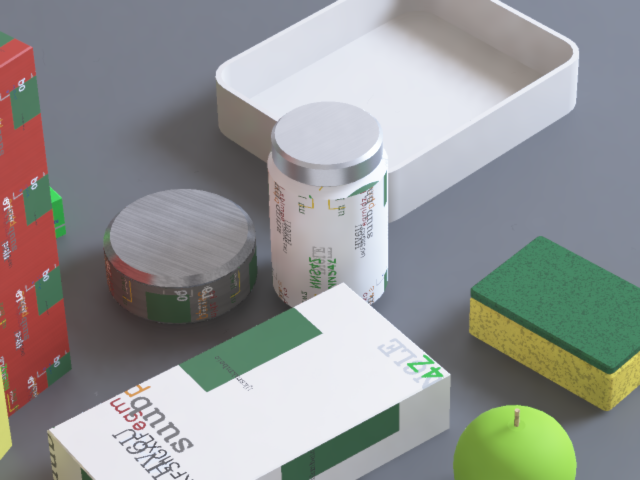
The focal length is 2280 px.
Less than 200 centimetres from the camera: is that where the jar at (328, 202) is? Reply YES or NO.
Answer: YES
Could you estimate how far the tray at (412, 80) is from the camera? Use centimetres.
Answer: 143
Need depth of the can at (180, 256) from the camera. Use centimetres.
Answer: 125
